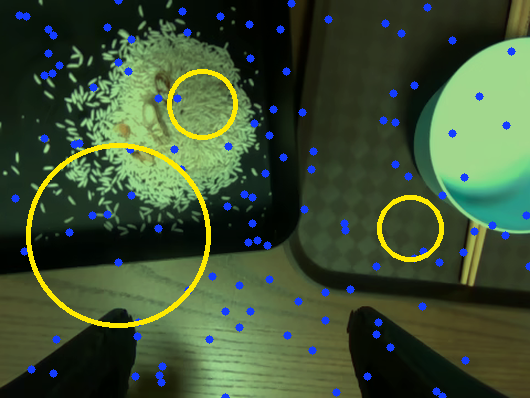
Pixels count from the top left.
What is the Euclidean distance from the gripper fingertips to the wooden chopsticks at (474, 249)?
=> 26.5 cm
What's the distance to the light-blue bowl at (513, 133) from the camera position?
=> 26.8 cm
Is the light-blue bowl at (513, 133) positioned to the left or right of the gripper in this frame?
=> right
